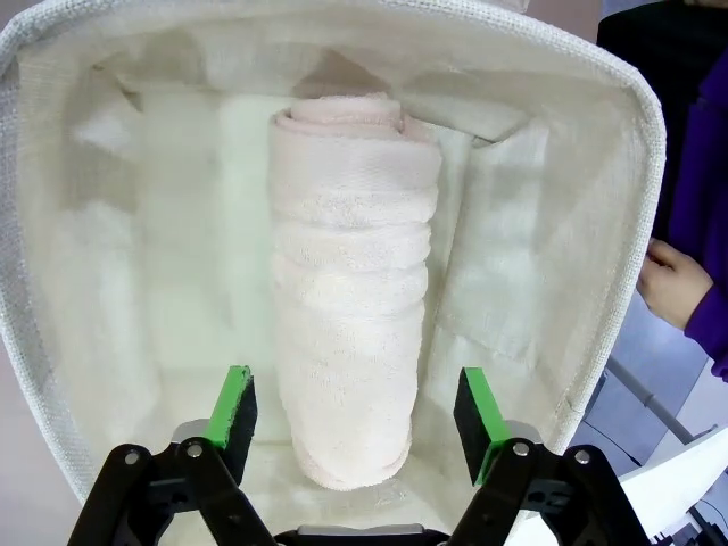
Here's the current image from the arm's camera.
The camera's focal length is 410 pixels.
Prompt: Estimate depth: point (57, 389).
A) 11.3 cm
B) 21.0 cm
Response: A) 11.3 cm

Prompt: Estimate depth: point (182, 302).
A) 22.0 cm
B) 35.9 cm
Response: A) 22.0 cm

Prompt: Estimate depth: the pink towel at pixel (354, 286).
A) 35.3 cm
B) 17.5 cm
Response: B) 17.5 cm

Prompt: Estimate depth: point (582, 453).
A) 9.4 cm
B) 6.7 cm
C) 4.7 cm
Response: A) 9.4 cm

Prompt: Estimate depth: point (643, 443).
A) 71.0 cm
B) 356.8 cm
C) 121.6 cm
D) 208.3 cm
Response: C) 121.6 cm

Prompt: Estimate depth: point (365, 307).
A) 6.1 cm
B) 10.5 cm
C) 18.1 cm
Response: C) 18.1 cm

